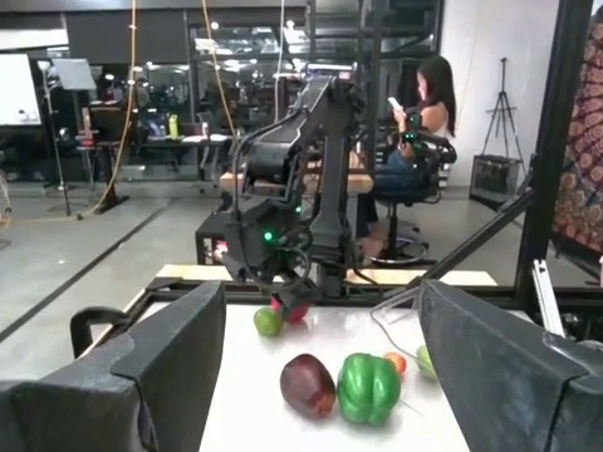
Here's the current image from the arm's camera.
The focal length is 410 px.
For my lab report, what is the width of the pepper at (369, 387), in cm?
7.5 cm.
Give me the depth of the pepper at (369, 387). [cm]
49.2 cm.
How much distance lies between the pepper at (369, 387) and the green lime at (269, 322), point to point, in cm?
23.6 cm.
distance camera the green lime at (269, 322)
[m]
0.686 m.
